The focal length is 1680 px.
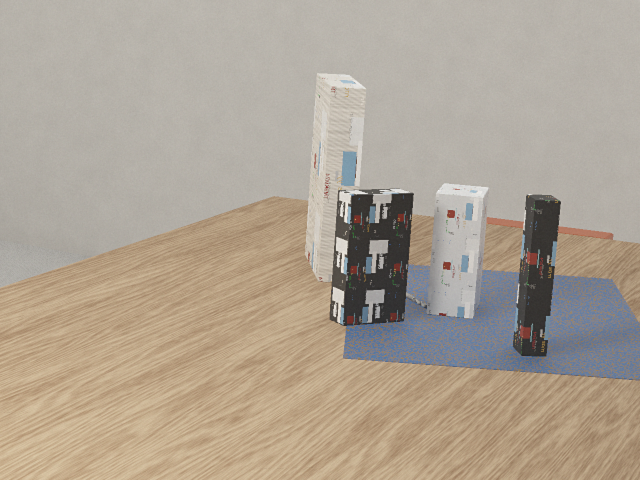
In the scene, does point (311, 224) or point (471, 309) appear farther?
point (311, 224)

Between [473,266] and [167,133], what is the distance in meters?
4.18

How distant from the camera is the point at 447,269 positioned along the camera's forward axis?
2321 millimetres

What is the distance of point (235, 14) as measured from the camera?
618.9cm

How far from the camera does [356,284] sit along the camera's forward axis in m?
2.23

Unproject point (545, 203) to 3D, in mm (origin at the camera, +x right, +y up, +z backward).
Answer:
(282, 46, -2107)

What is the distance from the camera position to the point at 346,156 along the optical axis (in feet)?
8.09

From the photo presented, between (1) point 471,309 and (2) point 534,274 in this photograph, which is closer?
(2) point 534,274

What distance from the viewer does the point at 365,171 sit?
6.03m

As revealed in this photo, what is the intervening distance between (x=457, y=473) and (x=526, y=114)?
4129mm

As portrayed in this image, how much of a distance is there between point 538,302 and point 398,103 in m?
3.84

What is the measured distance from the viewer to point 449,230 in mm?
2311

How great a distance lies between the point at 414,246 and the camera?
282.7 cm

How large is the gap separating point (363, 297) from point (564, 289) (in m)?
0.45

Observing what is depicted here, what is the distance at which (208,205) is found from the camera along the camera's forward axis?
635.7 cm

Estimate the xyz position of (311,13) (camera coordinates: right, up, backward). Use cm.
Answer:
(-3.1, 81.3, -604.0)

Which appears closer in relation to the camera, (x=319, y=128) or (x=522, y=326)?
(x=522, y=326)
